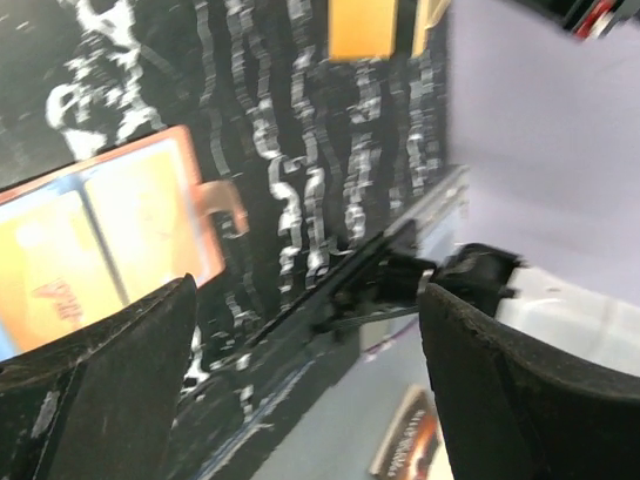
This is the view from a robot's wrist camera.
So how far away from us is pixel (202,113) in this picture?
11.4 in
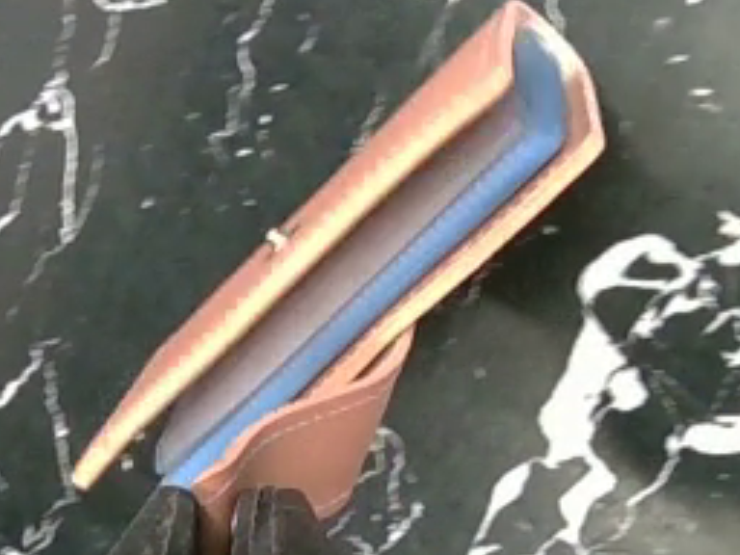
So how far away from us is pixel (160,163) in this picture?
10.8 in
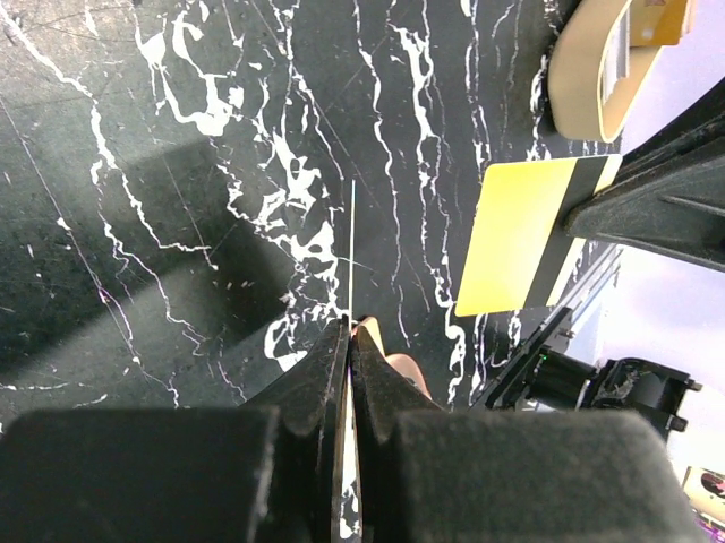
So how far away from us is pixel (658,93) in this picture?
21.3 in
